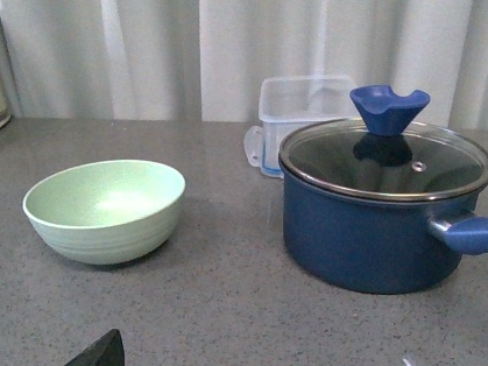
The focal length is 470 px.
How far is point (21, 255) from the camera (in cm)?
40.8
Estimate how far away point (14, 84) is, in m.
0.740
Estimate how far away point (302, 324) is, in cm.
33.0
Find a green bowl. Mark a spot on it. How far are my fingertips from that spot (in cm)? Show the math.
Where the fingertips would meet: pixel (303, 343), depth ≈ 10.0 cm
Green bowl: pixel (105, 212), depth ≈ 44.9 cm
Ahead = object depth - fingertip depth = 44.9 - 10.0 = 34.9 cm
Right of the fingertips ≈ -16.5 cm
Down from the fingertips ≈ -4.8 cm
Straight-line distance = √(ahead² + right² + down²) = √(34.9² + (-16.5)² + (-4.8)²) = 38.9 cm
